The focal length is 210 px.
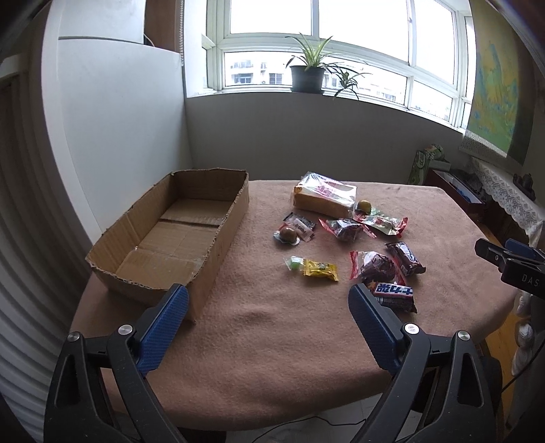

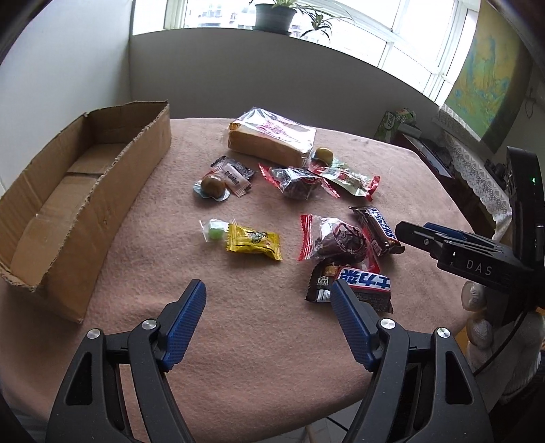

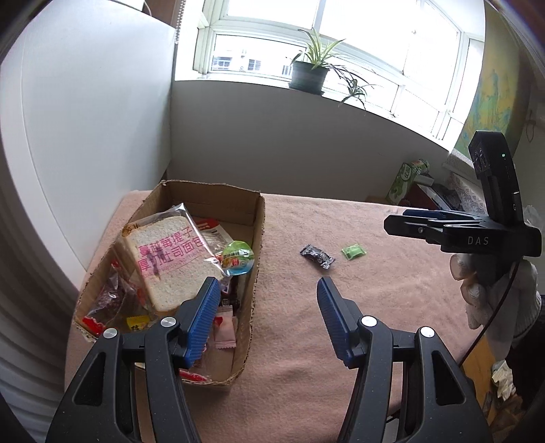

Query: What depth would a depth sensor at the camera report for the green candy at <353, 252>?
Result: 0.338 m.
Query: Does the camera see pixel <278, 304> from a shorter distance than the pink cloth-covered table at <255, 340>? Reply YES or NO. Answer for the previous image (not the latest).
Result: NO.
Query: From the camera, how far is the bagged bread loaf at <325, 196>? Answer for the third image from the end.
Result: 0.349 m.
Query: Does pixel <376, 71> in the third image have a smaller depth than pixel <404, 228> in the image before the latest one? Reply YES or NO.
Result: NO.
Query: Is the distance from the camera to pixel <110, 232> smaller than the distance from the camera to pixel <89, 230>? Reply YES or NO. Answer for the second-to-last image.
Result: NO.
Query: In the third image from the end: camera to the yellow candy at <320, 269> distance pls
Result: 0.255 m.
